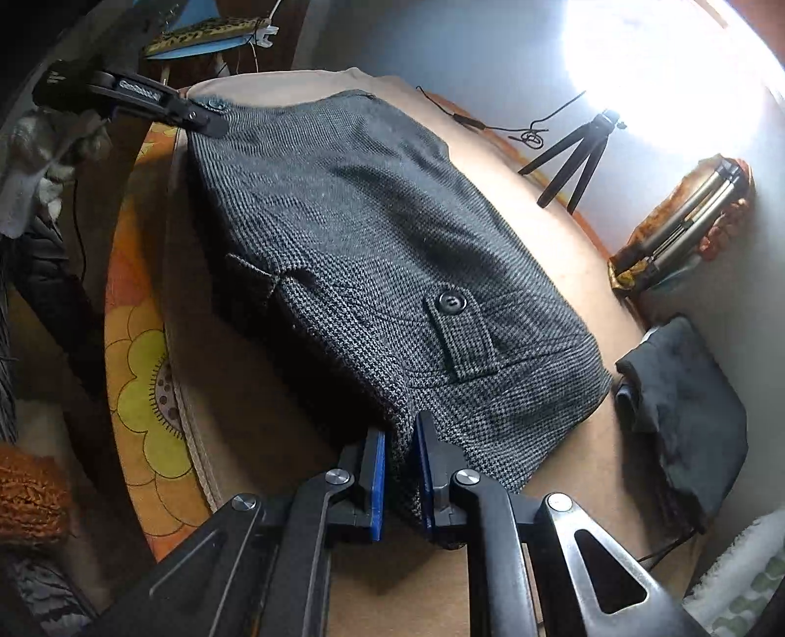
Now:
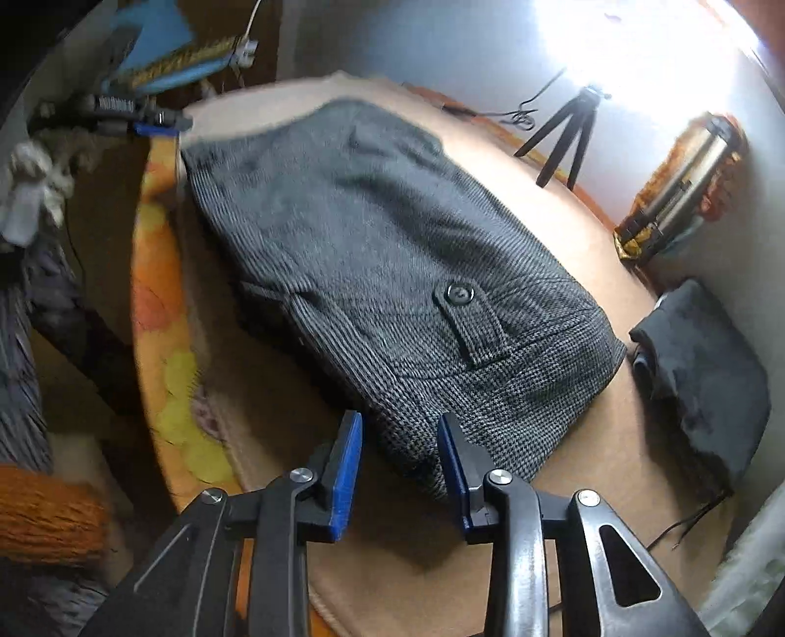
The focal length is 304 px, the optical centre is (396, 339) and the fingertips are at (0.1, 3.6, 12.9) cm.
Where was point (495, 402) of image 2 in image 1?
[476, 419]
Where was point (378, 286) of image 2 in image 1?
[371, 279]
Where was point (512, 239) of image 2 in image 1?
[510, 253]
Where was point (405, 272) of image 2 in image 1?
[398, 272]
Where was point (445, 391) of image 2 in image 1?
[424, 403]
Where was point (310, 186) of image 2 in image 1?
[310, 168]
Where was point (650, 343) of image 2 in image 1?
[635, 376]
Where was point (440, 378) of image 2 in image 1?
[421, 388]
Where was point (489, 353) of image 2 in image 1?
[476, 367]
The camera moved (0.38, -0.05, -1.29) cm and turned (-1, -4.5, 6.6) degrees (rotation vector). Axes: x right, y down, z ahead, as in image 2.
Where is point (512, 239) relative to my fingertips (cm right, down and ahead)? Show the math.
Match in image 1: (510, 253)
Lens distortion: too large to triangulate
Depth by eye ≈ 22.5 cm
Right of the camera ≈ 9.5 cm
Down from the camera ≈ -8.2 cm
From the fingertips = (right, down, depth) − fingertips = (9.5, -8.2, 22.5) − (0.1, 3.6, 12.9) = (9.4, -11.8, 9.6) cm
Between the fingers? no
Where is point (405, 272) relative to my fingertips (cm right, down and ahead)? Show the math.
Match in image 1: (398, 272)
Lens distortion: small
Without the rotation = (398, 272) rotated by (1, 4.5, -6.6) degrees = (414, 265)
Disparity in x = 414 − 405 = 9 px, too small to triangulate
Depth by eye ≈ 19.1 cm
Right of the camera = (x − centre x) × depth / focal length = (405 − 396) × 19.1 / 304 = 0.6 cm
Down from the camera = (y − centre y) × depth / focal length = (272 − 339) × 19.1 / 304 = -4.2 cm
From the fingertips = (right, down, depth) − fingertips = (0.6, -4.2, 19.1) − (0.1, 3.6, 12.9) = (0.5, -7.8, 6.2) cm
Between the fingers? no
